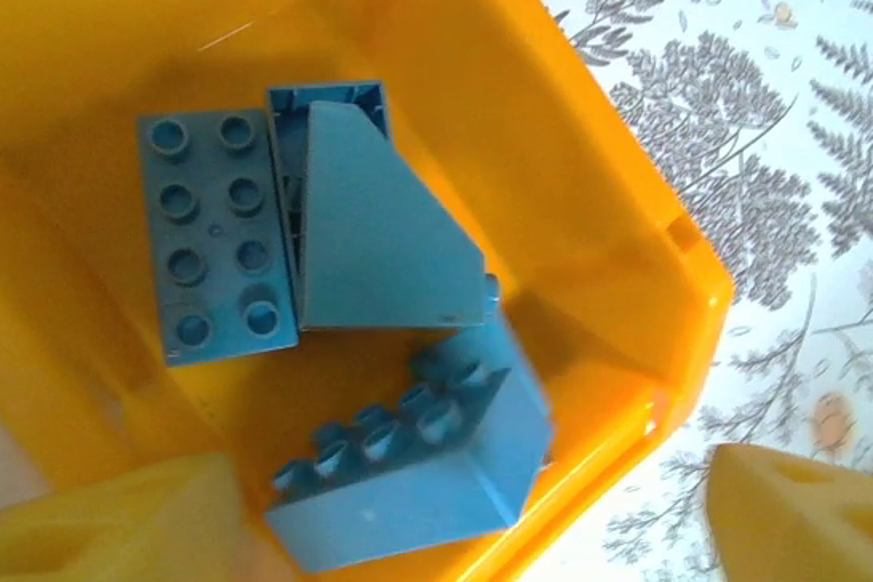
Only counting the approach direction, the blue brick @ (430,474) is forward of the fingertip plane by 2.3 centimetres.
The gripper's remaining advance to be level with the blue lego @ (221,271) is 6.6 centimetres.
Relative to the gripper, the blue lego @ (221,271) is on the left.
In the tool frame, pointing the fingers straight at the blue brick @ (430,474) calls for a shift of 0.8 centimetres to the left and 2.3 centimetres down.
